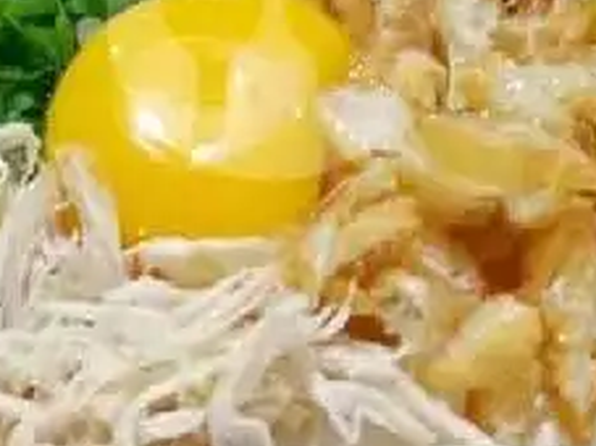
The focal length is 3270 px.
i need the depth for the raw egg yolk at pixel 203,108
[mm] 432 millimeters.
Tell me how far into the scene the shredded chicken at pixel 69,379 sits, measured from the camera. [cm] 39.9 centimeters.
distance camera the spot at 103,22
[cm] 44.9 centimeters.
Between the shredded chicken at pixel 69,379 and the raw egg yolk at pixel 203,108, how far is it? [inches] 1.9 inches.
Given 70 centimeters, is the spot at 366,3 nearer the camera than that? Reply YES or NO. YES.
